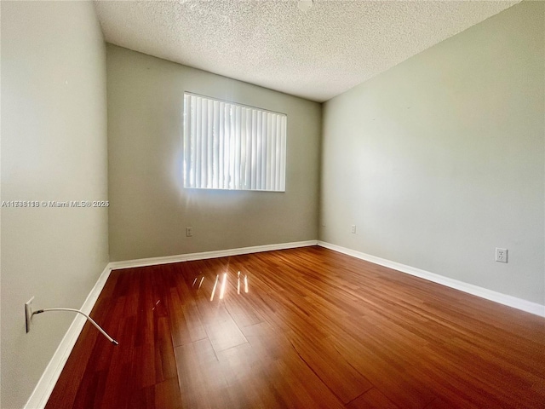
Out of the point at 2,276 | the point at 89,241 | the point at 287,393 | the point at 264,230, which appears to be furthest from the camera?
the point at 264,230

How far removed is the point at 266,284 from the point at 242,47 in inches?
101

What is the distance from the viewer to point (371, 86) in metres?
2.87

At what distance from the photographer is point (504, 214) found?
177cm

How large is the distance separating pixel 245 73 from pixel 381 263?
317 cm

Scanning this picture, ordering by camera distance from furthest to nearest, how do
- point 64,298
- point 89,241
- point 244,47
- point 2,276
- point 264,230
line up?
point 264,230 → point 244,47 → point 89,241 → point 64,298 → point 2,276

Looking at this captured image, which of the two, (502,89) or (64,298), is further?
(502,89)

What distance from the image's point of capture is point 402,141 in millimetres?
2521

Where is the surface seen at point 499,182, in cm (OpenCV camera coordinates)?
(200, -19, 179)

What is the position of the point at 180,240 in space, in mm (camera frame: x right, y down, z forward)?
(-1213, 475, 2666)

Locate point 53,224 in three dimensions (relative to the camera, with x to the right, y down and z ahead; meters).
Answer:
(-1.06, 0.10, 0.99)

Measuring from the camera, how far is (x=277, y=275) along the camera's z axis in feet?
7.36

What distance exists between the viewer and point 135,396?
33.2 inches

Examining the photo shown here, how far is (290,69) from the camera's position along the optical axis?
268 cm

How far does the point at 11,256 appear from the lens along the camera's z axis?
681 millimetres

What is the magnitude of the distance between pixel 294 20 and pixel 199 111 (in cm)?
153

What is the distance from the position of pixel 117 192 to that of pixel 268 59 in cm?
237

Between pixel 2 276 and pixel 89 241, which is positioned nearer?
pixel 2 276

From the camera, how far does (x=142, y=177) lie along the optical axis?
2.44 meters

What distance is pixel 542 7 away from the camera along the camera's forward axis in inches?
60.7

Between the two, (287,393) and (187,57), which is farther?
(187,57)

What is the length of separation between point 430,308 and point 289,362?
1.31 m

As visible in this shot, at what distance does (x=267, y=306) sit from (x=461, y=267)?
1.97 meters
